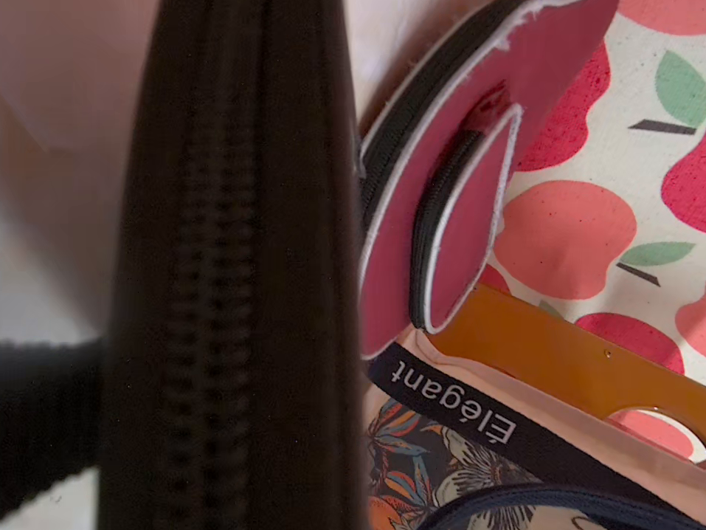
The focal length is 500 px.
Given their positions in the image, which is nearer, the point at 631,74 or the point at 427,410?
the point at 427,410

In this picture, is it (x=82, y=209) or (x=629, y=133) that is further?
(x=629, y=133)

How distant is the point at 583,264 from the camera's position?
678mm

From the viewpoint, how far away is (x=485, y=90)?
0.262 meters

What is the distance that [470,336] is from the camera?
1.879 ft

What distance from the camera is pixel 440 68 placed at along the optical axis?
0.238 metres

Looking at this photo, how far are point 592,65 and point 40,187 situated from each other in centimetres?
50.6

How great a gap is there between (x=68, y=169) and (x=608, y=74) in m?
0.501

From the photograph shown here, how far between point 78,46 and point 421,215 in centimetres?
17.9

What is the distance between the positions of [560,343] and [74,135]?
53.5 centimetres

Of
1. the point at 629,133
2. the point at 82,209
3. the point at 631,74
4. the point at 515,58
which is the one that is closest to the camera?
the point at 82,209

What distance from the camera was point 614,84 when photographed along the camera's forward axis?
1.691 feet

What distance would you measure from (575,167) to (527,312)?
14.4 centimetres

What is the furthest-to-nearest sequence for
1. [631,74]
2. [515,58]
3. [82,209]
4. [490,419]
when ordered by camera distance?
[631,74], [490,419], [515,58], [82,209]

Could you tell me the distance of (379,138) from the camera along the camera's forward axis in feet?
0.767

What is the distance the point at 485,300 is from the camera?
593mm

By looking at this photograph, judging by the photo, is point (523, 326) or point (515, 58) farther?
point (523, 326)

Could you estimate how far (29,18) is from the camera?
94 millimetres

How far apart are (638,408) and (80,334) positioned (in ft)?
1.736

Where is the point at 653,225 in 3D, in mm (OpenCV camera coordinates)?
(289, -31, 597)

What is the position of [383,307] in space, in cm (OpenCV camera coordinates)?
(1.5, 2.3, 29.0)

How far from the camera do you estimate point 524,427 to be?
0.354 meters

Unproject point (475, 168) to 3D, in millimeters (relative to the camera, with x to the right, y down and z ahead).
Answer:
(53, -40, 259)
